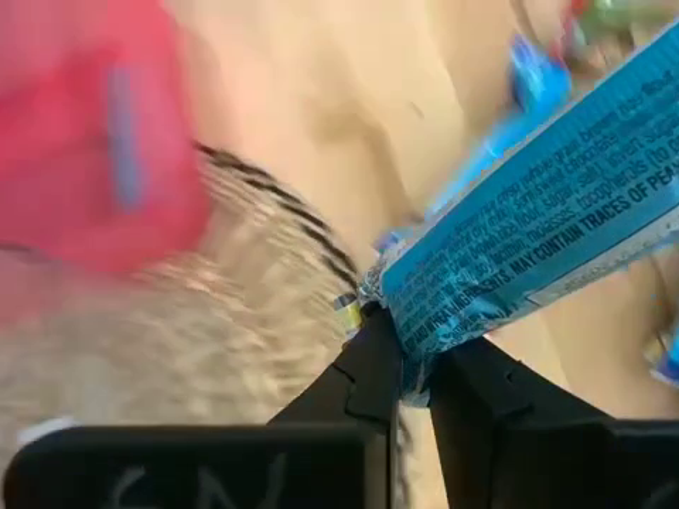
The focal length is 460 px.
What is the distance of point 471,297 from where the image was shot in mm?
77

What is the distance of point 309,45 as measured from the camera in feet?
0.897

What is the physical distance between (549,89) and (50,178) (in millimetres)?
308

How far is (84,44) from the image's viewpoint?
1.054 ft

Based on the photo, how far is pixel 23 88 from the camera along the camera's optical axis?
1.099ft

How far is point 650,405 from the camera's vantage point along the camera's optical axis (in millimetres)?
196

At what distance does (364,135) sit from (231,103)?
0.088 meters

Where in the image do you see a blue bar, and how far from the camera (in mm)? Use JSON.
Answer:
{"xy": [606, 212], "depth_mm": 63}

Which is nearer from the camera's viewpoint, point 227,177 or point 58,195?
point 227,177

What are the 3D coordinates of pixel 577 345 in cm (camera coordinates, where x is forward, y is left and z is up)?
(20.8, -11.2, -4.3)

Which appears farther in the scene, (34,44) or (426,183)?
(34,44)

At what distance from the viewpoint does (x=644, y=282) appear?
202 millimetres

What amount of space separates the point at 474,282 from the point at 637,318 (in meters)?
0.172

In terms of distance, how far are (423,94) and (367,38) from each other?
49 millimetres

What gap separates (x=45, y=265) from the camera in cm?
30.5

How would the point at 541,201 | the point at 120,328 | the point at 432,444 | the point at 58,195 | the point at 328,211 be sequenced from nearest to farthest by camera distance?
the point at 541,201 → the point at 432,444 → the point at 328,211 → the point at 120,328 → the point at 58,195

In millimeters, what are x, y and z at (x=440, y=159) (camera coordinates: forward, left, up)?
(240, -54, 51)

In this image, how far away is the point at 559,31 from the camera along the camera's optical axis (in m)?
0.224
